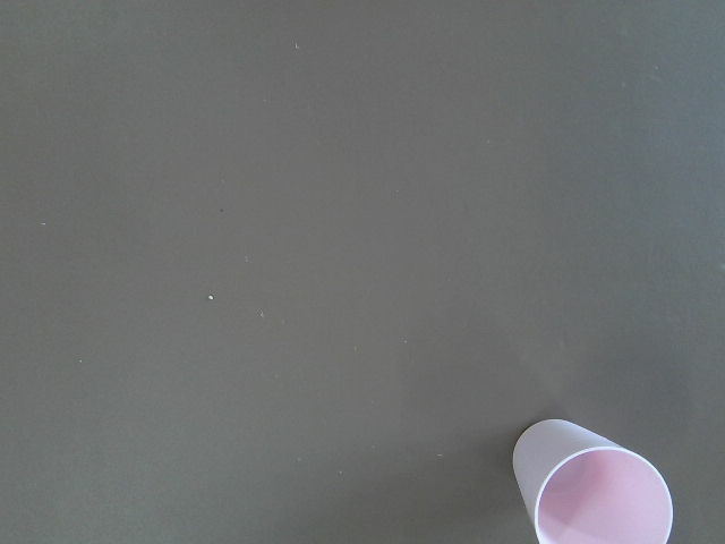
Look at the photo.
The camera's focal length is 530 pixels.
Operator: From the camera, how far is the surface at column 64, row 272?
A: 37 centimeters B: 19 centimeters
Robot: A
Operator: What's the range from the camera to the surface at column 357, row 392?
A: 23 centimeters B: 58 centimeters C: 91 centimeters D: 37 centimeters
Robot: D
Operator: Report the point-to-point distance between the surface at column 650, row 192 and the surface at column 349, row 128.
A: 21 centimeters B: 33 centimeters C: 13 centimeters D: 53 centimeters
Robot: A
Operator: From the camera's point of view, is the surface at column 349, row 128 more than 20 centimeters away?
A: Yes B: No
Robot: A
Operator: For this image, determine the depth of the surface at column 135, row 193.
A: 75 centimeters B: 36 centimeters
Robot: B
Operator: What's the distance to the surface at column 650, row 192 from the camera position?
A: 4 centimeters B: 17 centimeters C: 36 centimeters D: 8 centimeters
Robot: C
Operator: Checking: how far is the surface at column 54, row 133 from my camera right now?
A: 77 centimeters B: 165 centimeters C: 36 centimeters D: 354 centimeters
Robot: C
